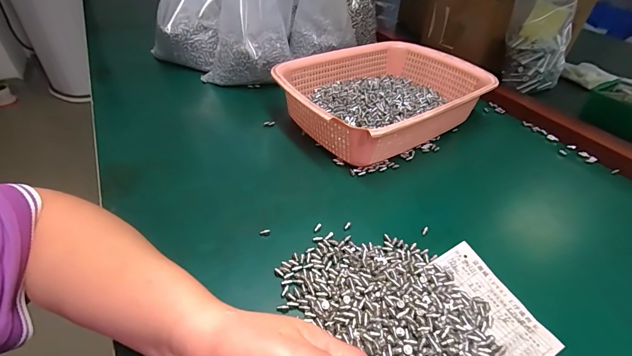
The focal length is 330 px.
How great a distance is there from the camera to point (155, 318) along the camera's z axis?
0.201 meters

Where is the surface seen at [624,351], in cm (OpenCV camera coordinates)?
(38.8, 21.8, 41.5)

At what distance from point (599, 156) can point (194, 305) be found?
1.793 ft

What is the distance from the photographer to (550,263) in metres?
0.481

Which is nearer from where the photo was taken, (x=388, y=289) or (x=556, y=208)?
(x=388, y=289)

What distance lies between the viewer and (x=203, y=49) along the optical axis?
1.931 ft

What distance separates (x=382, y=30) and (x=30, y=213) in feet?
2.567

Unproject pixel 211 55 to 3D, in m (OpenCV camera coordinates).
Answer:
(-0.187, -0.220, 0.592)

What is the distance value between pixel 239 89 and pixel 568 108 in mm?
567

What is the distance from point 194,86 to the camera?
61.1 centimetres

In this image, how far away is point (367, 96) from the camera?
492 mm

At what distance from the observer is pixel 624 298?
42.7 cm

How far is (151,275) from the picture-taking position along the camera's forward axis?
223mm

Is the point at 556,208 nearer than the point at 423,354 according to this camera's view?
No

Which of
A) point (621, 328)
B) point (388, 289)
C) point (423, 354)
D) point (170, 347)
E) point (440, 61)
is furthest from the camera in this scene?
point (440, 61)

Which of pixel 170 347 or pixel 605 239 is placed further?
pixel 605 239

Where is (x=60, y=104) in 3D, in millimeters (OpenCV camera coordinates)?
(-1646, -474, 2125)

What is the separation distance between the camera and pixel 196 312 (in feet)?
0.660

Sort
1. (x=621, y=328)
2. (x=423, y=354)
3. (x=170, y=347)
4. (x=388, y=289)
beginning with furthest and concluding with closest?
(x=621, y=328), (x=388, y=289), (x=423, y=354), (x=170, y=347)

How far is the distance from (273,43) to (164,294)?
0.437m

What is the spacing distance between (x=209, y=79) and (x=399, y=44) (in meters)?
0.338

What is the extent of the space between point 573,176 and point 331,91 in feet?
1.233

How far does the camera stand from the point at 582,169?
472 millimetres
